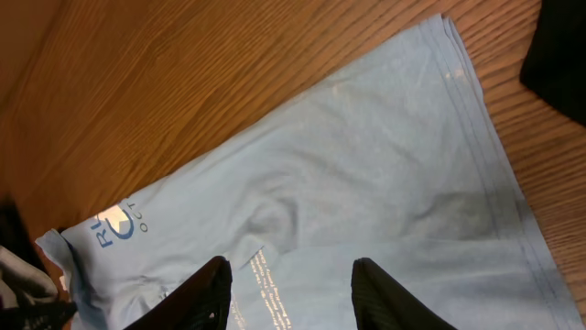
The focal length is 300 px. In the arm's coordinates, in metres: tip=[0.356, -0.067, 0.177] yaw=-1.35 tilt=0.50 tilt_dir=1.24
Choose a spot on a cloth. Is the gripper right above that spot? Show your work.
Cloth: at (367, 174)
Spot straight below the gripper: (380, 170)
Error right in the picture: about -0.012 m
Error up in the picture: about -0.006 m
Picture right, in the arm's axes = (cos(yaw), sin(yaw)) = (cos(-1.35), sin(-1.35)) = (0.219, -0.976)
Picture up, in the arm's axes = (-sin(yaw), cos(yaw)) = (0.976, 0.219)
Move = error right * picture right + error up * picture up = -0.012 * (0.219, -0.976) + (-0.006) * (0.976, 0.219) = (-0.008, 0.010) m
Target = tip + move = (0.356, -0.067) + (-0.008, 0.010) = (0.348, -0.057) m
Distance to move = sqrt((-0.008)^2 + 0.010^2) = 0.013 m
Lined up (within 0.02 m)? 0.013 < 0.02, so yes
